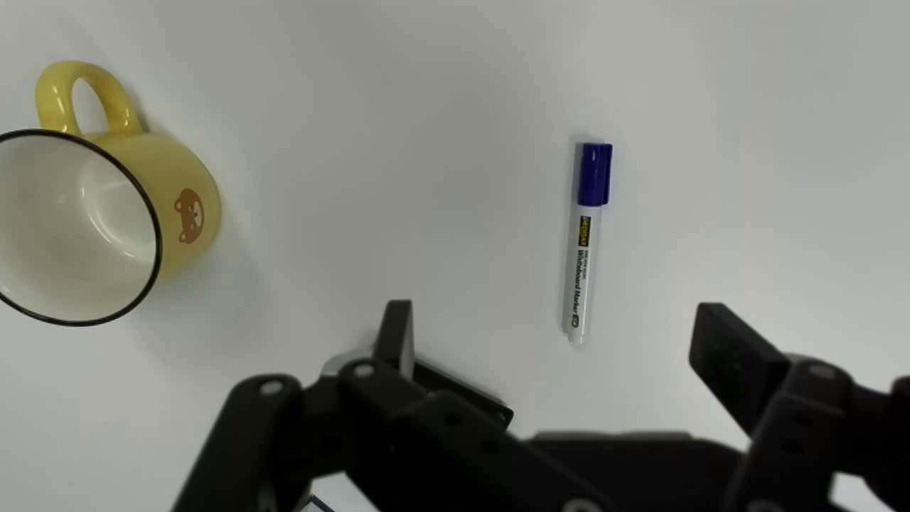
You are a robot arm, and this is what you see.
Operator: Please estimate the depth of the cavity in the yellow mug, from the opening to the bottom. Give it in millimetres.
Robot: Around 79mm
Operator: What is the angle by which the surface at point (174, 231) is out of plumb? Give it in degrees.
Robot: Around 7 deg
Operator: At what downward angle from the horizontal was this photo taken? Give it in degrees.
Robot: Around 73 deg
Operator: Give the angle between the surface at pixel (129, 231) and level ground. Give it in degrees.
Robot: Around 11 deg
